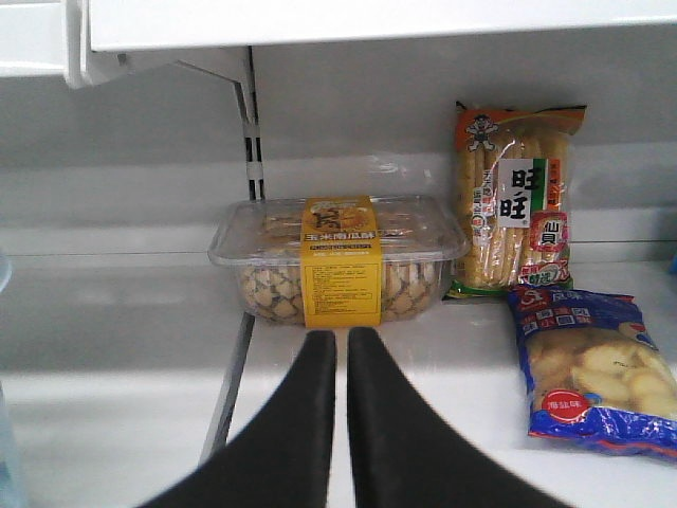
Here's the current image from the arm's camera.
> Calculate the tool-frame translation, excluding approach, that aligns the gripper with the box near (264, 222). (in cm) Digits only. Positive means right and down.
[-7.1, 10.7]
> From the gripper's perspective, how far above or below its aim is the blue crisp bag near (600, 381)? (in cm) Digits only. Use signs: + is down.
16.2
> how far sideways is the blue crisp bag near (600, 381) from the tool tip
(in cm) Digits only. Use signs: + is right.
19.1
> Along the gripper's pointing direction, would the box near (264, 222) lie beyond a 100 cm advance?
nope
